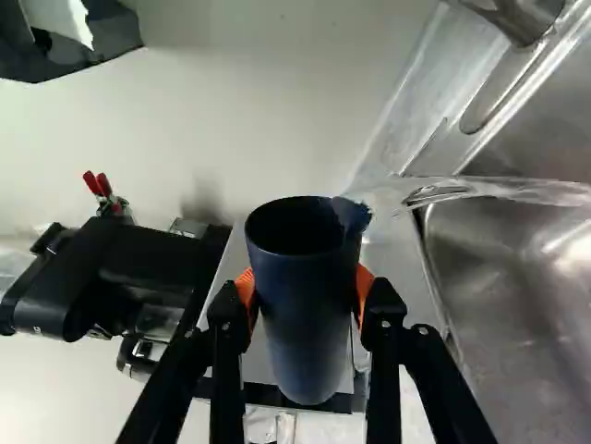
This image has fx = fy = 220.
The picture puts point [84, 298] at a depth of 39cm.
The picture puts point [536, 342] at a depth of 25cm.
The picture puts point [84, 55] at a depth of 26cm.
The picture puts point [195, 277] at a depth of 46cm.
